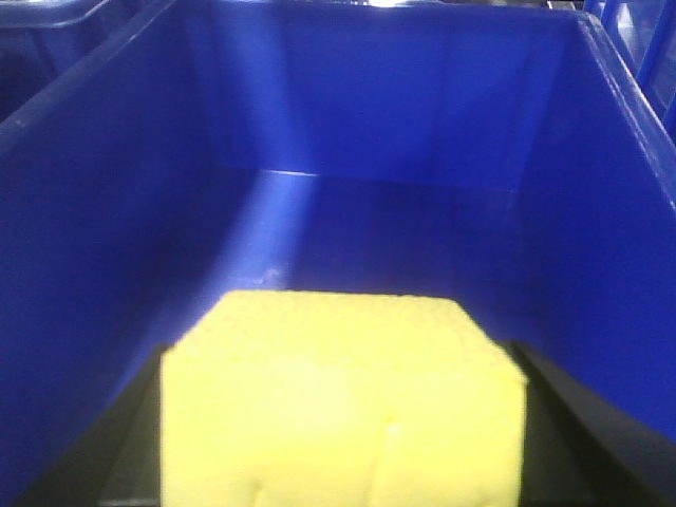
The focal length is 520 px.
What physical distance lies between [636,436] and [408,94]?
41.7 centimetres

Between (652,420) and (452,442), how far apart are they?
0.213 m

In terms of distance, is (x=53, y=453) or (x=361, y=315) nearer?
(x=361, y=315)

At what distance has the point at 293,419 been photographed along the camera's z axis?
73 mm

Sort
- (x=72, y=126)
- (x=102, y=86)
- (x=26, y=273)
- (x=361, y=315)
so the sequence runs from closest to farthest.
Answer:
1. (x=361, y=315)
2. (x=26, y=273)
3. (x=72, y=126)
4. (x=102, y=86)

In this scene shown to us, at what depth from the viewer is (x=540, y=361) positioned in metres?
0.100

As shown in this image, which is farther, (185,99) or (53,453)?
(185,99)

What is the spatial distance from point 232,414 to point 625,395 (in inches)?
10.01

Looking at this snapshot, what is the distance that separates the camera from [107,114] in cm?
35.4

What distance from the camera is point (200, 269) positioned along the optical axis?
0.432 m

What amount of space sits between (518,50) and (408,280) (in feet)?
0.683

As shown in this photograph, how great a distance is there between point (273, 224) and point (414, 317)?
38.7 cm

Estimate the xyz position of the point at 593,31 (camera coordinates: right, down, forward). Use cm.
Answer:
(19.1, -15.4, 39.4)

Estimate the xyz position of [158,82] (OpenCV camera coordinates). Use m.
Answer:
(-0.141, -0.121, 0.415)

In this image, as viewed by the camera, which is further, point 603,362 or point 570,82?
point 570,82

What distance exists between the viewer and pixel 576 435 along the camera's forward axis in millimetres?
80

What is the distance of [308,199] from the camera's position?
0.503 m

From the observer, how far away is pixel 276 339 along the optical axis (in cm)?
8.2

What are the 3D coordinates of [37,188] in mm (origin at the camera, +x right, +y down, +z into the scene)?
(-168, -27, 295)

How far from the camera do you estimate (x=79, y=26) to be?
14.75 inches

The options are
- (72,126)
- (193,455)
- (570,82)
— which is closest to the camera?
(193,455)

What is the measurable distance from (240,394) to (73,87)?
12.20 inches

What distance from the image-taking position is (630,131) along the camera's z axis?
0.962ft
